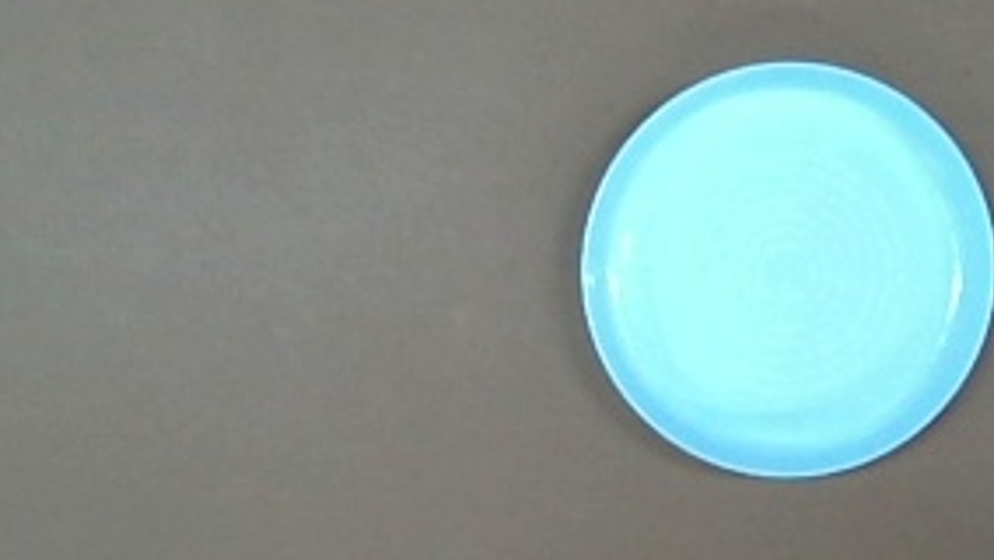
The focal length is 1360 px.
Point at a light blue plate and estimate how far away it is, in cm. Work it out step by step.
Pixel: (792, 257)
Endpoints: (789, 64), (789, 474)
Size in the image = 474 − 64 = 410 px
True size ≈ 18.4 cm
Depth = focal length × true size / size in the image = 1360 × 18.4 / 410 = 61.0 cm
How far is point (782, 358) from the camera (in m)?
0.623
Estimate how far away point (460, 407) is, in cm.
63.1
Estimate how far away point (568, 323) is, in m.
0.628
